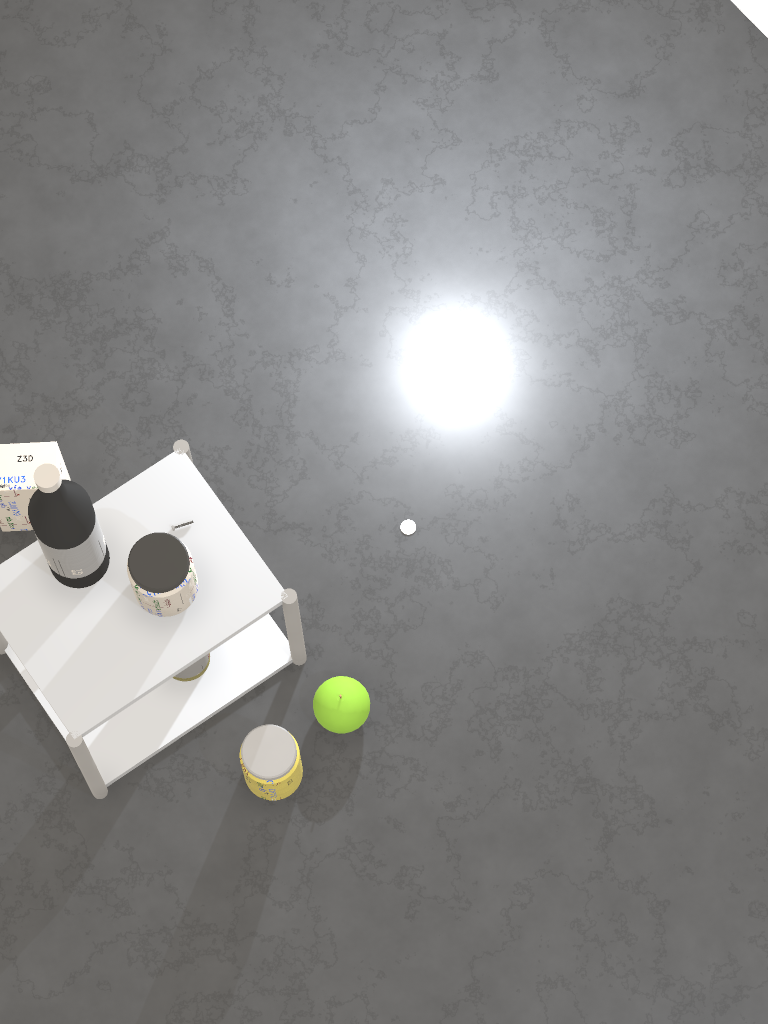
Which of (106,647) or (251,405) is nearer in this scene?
(106,647)

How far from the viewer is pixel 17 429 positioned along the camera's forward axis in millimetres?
3676

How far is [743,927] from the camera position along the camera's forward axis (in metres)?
3.429

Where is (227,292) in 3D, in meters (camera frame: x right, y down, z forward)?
(-0.220, -0.308, 3.740)

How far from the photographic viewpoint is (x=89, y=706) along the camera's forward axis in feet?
10.697

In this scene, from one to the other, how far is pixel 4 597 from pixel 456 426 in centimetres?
71.0

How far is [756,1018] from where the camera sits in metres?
3.390

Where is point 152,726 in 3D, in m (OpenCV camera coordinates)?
(-0.306, 0.283, 3.517)

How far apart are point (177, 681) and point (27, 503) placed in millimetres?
308

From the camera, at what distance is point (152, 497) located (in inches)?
131.90

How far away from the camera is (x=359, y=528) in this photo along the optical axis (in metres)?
3.619

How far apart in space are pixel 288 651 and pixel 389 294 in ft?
1.778

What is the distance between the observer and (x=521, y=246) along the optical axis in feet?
12.323

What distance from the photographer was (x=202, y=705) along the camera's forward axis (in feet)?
11.567

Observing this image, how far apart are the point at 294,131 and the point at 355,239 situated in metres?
0.193

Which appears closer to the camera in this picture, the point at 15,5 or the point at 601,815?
the point at 601,815

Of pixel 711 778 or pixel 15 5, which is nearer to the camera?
pixel 711 778
